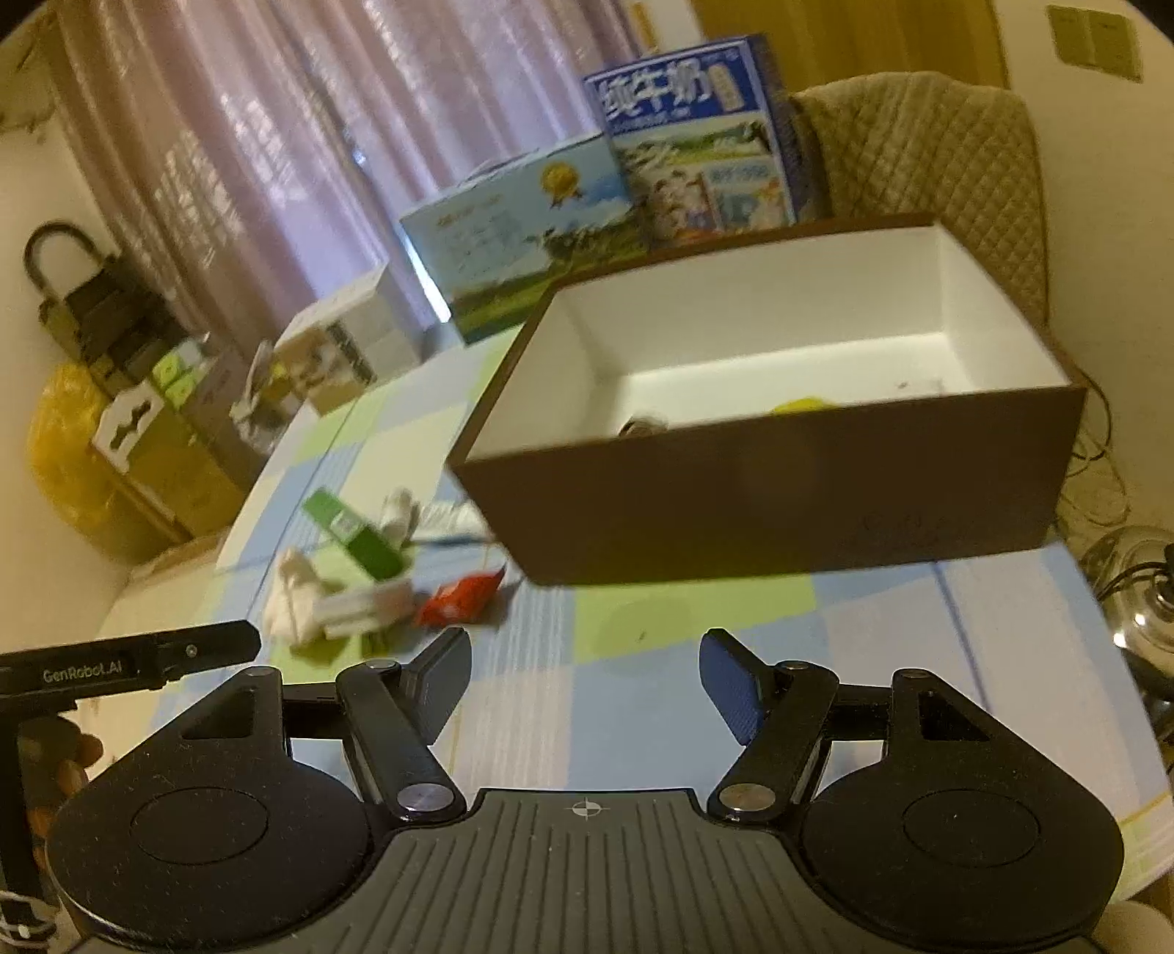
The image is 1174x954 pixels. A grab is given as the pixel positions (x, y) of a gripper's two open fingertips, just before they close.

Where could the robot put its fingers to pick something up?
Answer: [[329, 649], [420, 591]]

